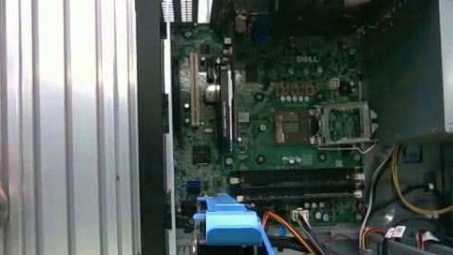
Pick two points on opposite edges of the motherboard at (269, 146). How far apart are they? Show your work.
True size: about 20.4 cm
Edge pixels: (268, 208), (271, 40)
Apparent size = sqrt((271 - 268)^2 + (208 - 40)^2) = 168 px
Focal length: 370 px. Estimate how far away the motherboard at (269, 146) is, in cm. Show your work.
Distance = focal length * true size / apparent size = 370 * 20.4 / 168 = 44.9 cm
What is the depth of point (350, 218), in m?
0.452
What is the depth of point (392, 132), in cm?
39.6
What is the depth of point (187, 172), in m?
0.444
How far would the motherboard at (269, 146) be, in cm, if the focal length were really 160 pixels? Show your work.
Distance = focal length * true size / apparent size = 160 * 20.4 / 168 = 19.4 cm
